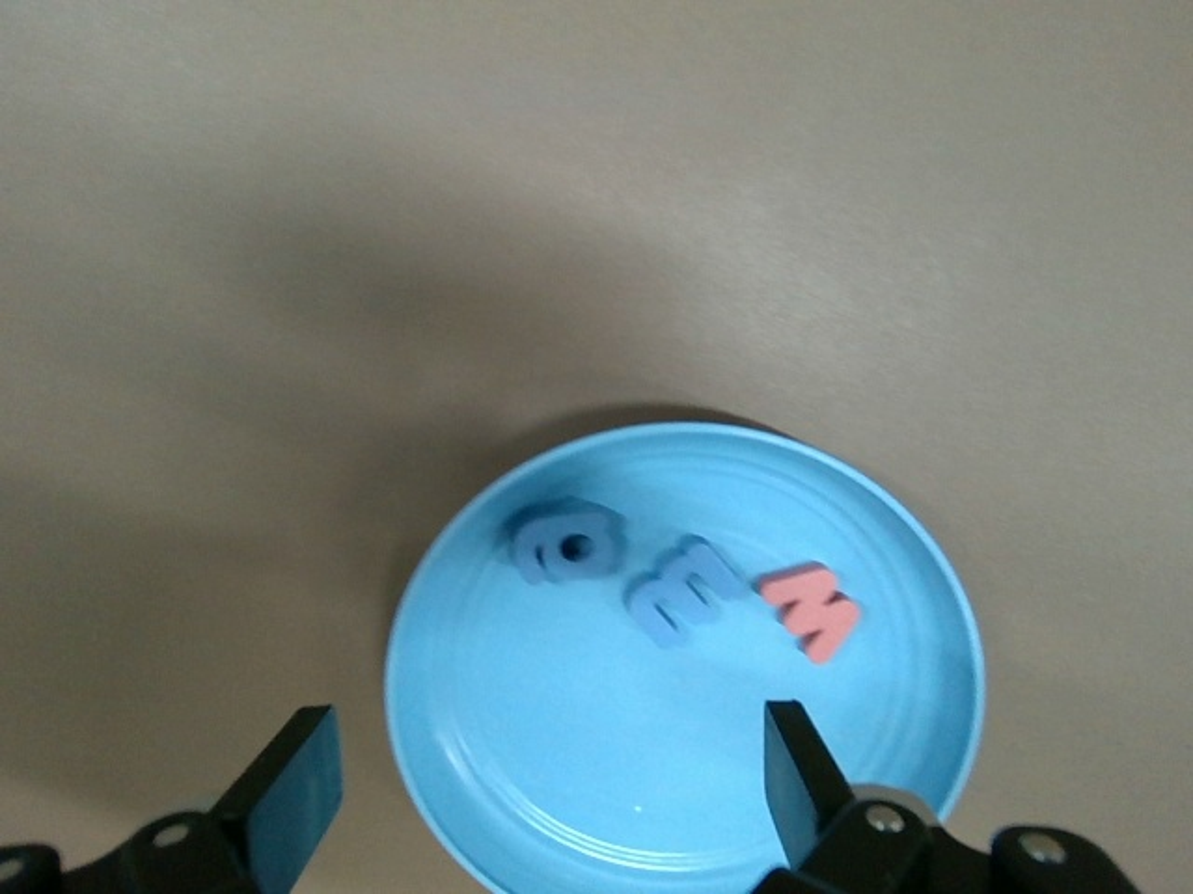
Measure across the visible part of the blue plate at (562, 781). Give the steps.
Physical size ≈ 19.3 cm
Opposite edges: (386, 658), (983, 658)
Size in the image = 983 − 386 = 597 px
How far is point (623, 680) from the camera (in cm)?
25.8
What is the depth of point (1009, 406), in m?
0.236
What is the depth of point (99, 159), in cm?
22.7
